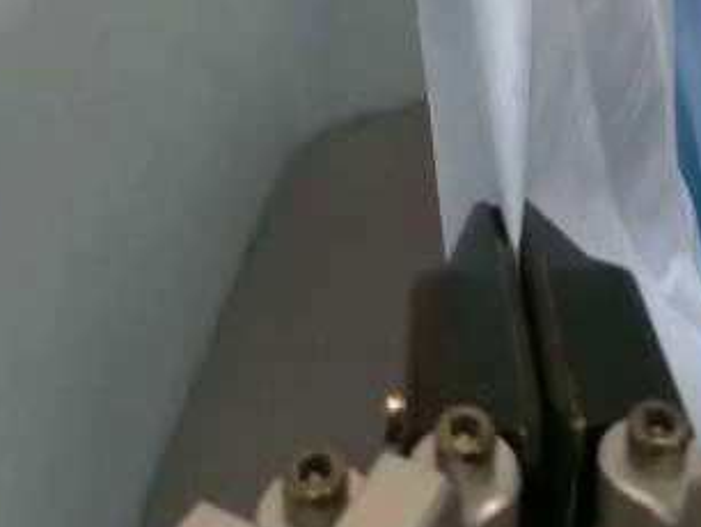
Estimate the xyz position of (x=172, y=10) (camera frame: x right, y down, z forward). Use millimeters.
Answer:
(-185, -202, 813)

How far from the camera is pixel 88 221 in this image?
27.83 inches

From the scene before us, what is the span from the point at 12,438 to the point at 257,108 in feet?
1.435

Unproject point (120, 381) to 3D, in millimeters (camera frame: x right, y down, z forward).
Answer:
(-217, 85, 742)

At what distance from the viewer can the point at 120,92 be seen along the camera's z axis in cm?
74.3

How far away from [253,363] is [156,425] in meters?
0.106

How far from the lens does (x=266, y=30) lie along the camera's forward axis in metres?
0.935

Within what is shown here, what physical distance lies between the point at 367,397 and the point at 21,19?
38.5cm

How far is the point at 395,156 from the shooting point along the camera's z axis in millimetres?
912

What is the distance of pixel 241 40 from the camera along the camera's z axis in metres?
0.921

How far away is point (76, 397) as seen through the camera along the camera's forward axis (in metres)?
0.692

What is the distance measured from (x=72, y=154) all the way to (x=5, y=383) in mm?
161

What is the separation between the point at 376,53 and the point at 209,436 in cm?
40.3

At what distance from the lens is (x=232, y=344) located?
2.743 ft

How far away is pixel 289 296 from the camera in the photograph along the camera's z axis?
0.844 metres

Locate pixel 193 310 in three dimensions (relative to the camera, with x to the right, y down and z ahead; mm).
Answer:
(-170, 39, 845)

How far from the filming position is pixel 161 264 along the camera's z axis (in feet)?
2.619

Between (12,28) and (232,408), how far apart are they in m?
0.329
